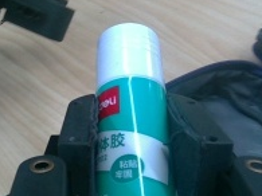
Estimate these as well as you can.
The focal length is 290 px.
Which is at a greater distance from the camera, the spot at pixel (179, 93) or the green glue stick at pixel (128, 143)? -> The spot at pixel (179, 93)
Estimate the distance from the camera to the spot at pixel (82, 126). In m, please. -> 0.071 meters
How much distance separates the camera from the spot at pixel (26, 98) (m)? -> 0.237 meters
